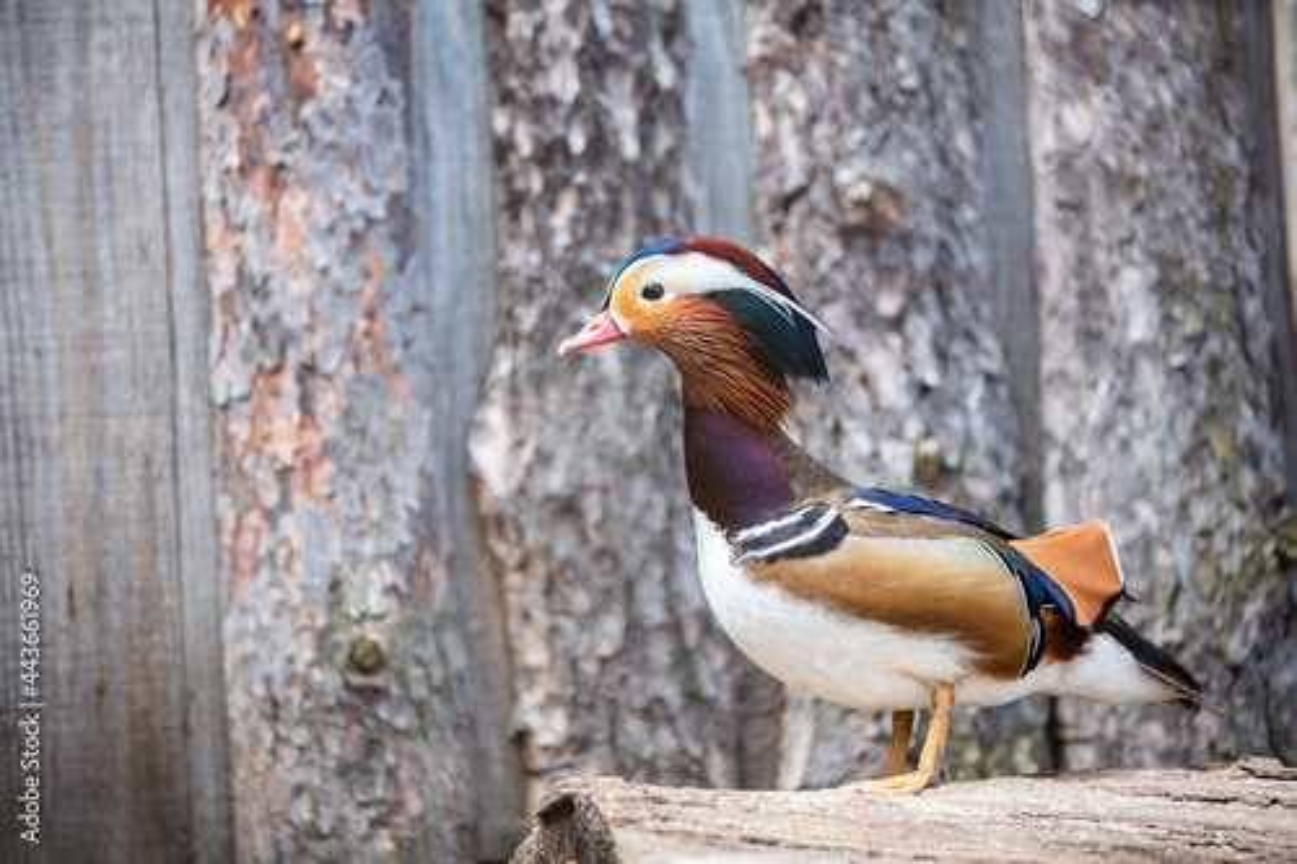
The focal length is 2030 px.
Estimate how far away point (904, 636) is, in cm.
93.1
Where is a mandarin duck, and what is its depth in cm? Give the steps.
Location: (859, 543)
Edges: (605, 299), (1207, 704)
Span in pixels = √((1207 - 605)² + (704 - 299)²) = 726 px
Real span ≈ 34.0 cm
Depth = focal length · real span / span in pixels = 2030 · 34.0 / 726 = 95.1 cm
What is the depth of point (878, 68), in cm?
118.4
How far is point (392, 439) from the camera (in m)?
1.142
